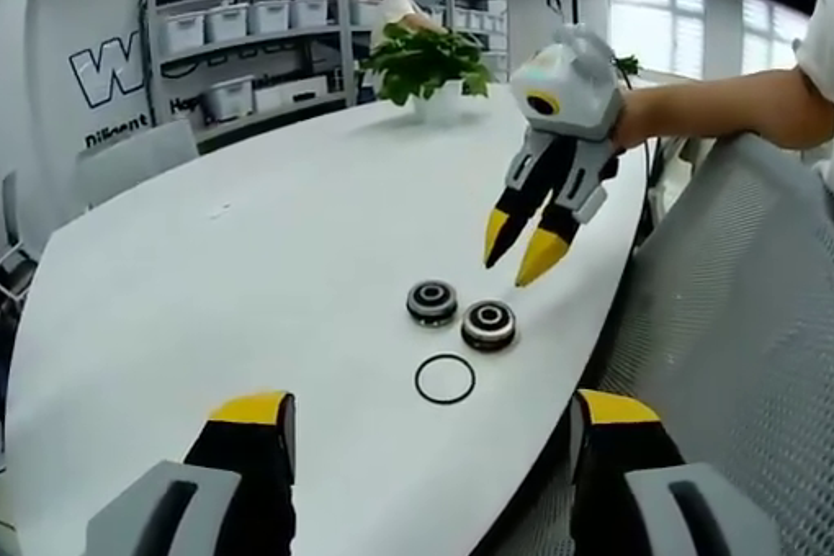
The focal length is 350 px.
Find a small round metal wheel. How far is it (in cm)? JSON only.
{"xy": [430, 298], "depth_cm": 28.1}
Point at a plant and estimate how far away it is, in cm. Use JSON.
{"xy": [416, 61], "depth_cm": 84.2}
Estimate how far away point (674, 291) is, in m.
0.253
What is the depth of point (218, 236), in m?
0.428
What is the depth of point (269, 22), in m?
1.714
